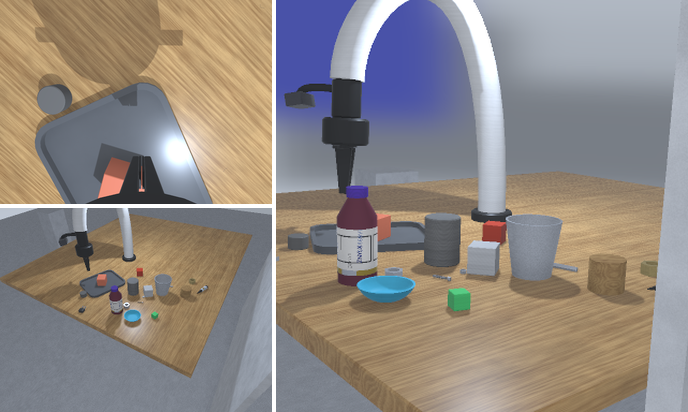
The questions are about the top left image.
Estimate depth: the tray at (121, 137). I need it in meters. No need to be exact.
0.24 m or so.

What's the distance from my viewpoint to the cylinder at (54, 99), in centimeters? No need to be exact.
About 22 cm.

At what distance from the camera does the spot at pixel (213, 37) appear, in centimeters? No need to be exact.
Maybe 22 cm.

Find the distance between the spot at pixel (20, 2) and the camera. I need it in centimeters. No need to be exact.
23 cm.

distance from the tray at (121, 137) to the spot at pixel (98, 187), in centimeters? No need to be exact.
Around 8 cm.

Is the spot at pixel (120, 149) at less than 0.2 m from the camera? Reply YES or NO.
NO

